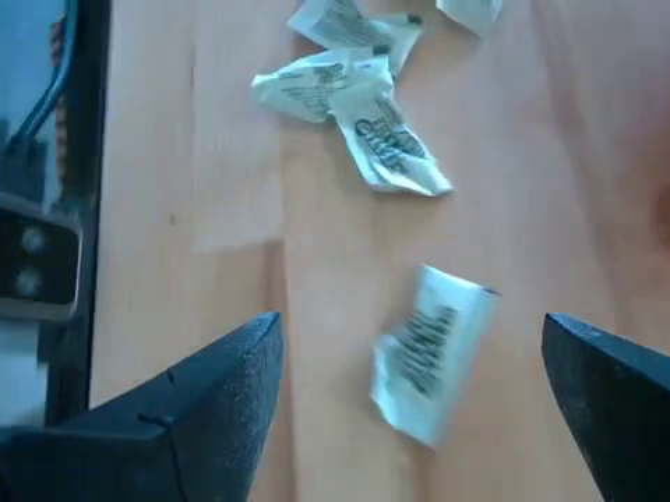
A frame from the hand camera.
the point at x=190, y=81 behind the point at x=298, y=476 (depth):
0.06 m.
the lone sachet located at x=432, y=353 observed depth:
0.16 m.
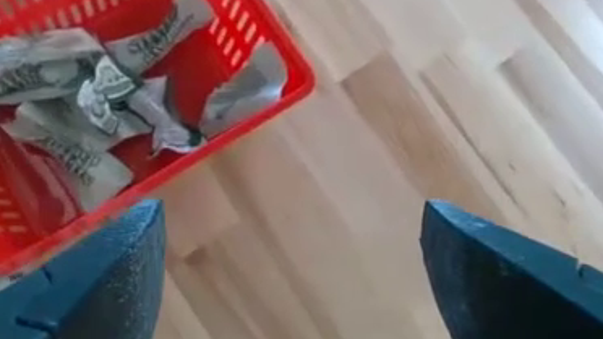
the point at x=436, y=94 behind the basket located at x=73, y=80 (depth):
0.07 m.
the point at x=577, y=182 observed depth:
0.32 m.
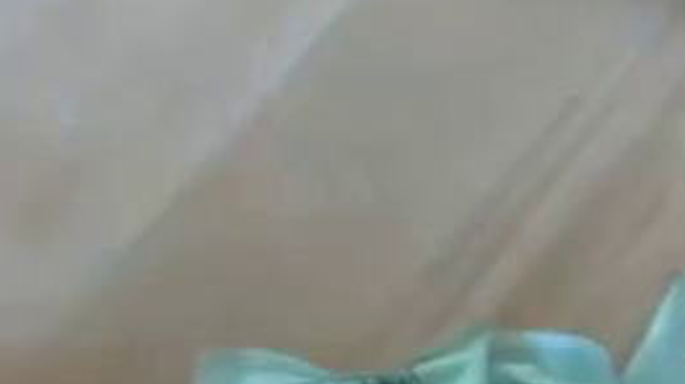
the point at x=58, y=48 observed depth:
0.18 m.
